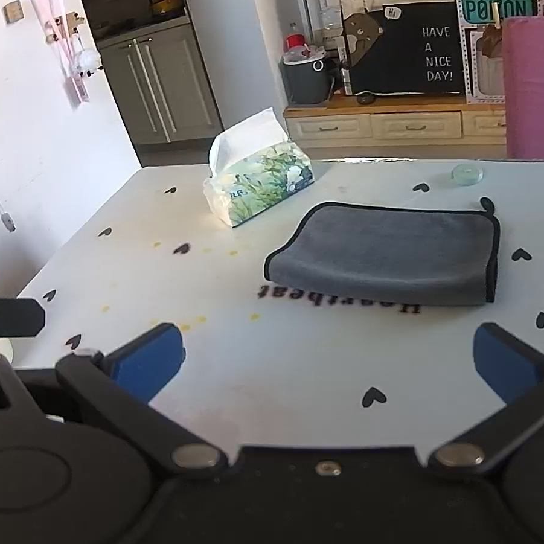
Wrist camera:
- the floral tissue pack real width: 17.5 cm
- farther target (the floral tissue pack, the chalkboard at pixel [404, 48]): the chalkboard
